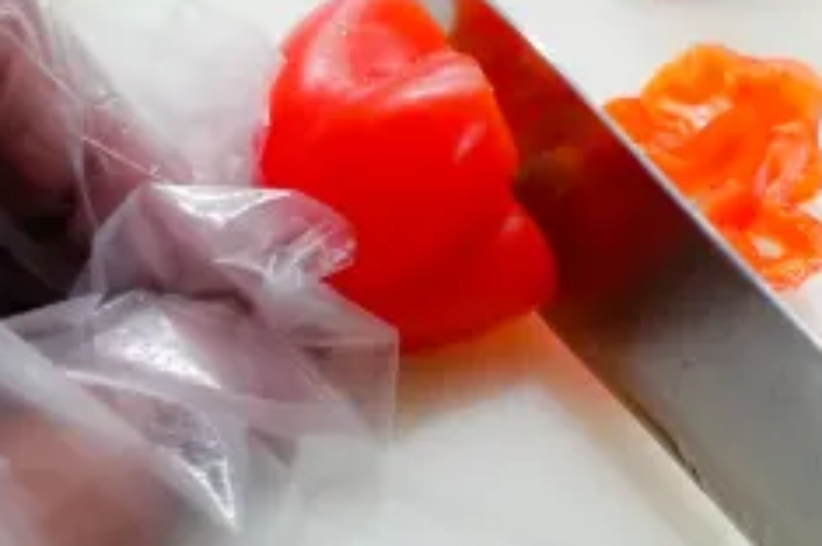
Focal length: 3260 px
the red pepper @ x=407, y=166 depth value - 40 centimeters
the surface at x=271, y=467 camera range - 39 centimeters
camera range to the surface at x=390, y=190 - 40 centimeters
